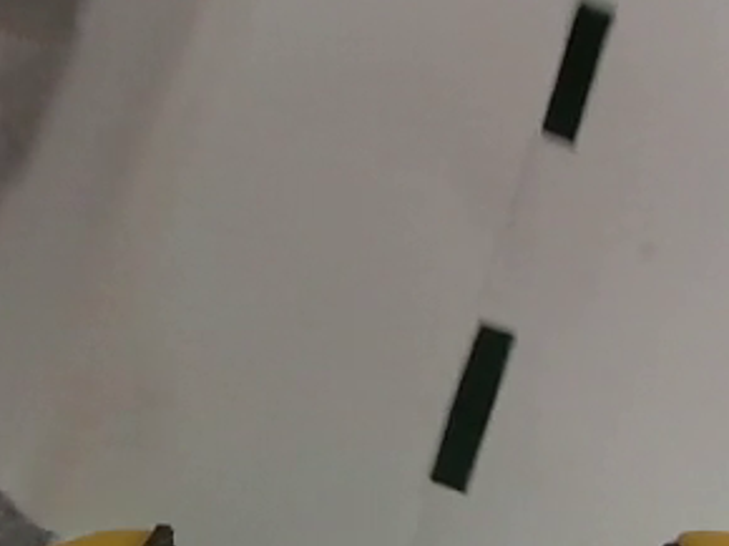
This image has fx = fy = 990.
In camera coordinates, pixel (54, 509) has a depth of 0.142 metres.
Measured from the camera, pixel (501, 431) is 0.170 metres away.
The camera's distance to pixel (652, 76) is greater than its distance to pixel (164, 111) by 0.028 metres.
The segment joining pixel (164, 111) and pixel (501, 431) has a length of 0.077 metres.
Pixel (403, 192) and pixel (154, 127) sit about 0.039 metres from each other.
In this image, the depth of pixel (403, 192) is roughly 0.156 metres.
